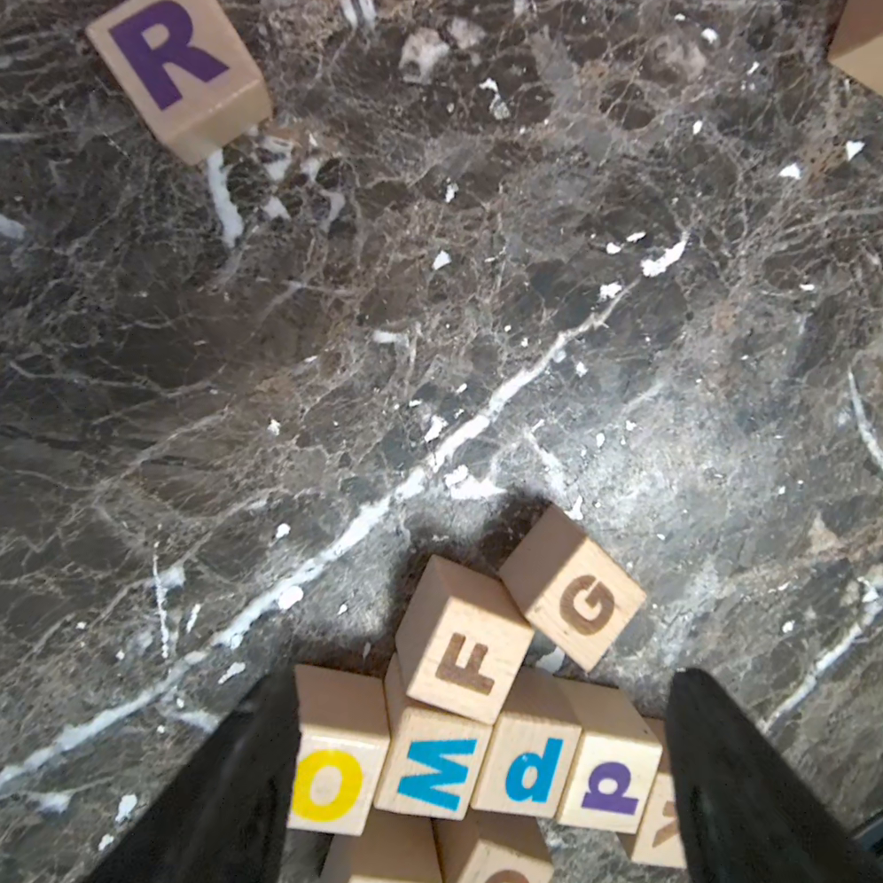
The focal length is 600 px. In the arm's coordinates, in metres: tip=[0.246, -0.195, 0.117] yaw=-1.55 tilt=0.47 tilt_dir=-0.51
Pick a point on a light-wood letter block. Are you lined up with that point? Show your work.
Light-wood letter block: pixel (167, 40)
Where the gripper would land: (397, 501)
Error right in the picture ≈ -0.057 m
Error up in the picture ≈ 0.118 m
Picture right, in the arm's axes = (cos(yaw), sin(yaw)) = (cos(-1.55), sin(-1.55)) = (0.021, -1.000)
Picture up, in the arm's axes = (-sin(yaw), cos(yaw)) = (1.000, 0.021)
Move = error right · picture right + error up · picture up = -0.057 · (0.021, -1.000) + 0.118 · (1.000, 0.021) = (0.117, 0.059) m
Target = tip + move = (0.246, -0.195) + (0.117, 0.059) = (0.363, -0.136) m
Length of the move = √(0.117² + 0.059²) = 0.131 m
Lined up (within 0.02 m)? 0.131 ≥ 0.02, so no
